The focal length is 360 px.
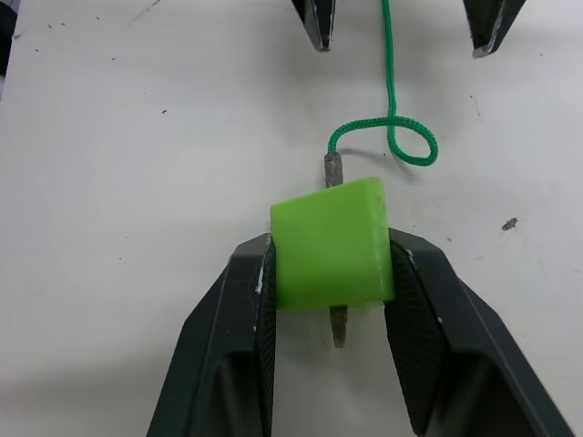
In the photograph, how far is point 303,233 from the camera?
0.281ft

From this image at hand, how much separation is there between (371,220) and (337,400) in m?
0.046

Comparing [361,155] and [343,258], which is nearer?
[343,258]

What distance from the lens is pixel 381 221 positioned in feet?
0.262

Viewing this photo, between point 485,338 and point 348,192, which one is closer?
point 485,338

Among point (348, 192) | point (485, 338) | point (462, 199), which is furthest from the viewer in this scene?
point (462, 199)

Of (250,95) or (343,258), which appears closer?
(343,258)

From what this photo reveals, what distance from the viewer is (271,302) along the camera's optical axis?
3.06 inches

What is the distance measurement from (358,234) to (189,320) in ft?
0.130

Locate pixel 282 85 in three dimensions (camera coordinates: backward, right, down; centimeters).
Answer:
(-12.5, -0.3, -4.6)

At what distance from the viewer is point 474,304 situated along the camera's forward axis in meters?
0.064

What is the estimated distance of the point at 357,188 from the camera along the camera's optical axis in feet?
0.270

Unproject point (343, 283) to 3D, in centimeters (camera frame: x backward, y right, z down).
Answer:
(-7.8, 1.1, 1.5)

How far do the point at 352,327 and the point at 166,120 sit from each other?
0.294 ft

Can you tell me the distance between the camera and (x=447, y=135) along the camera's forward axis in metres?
0.118

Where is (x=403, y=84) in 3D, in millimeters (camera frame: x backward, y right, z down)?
(-124, 39, -46)

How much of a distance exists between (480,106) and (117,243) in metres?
0.126

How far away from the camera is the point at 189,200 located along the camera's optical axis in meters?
0.111

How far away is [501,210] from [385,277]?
59mm

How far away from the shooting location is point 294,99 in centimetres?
12.3

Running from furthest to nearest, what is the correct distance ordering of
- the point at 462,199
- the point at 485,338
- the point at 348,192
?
the point at 462,199 → the point at 348,192 → the point at 485,338

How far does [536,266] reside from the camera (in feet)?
0.346

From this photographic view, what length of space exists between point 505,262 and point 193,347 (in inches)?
3.63
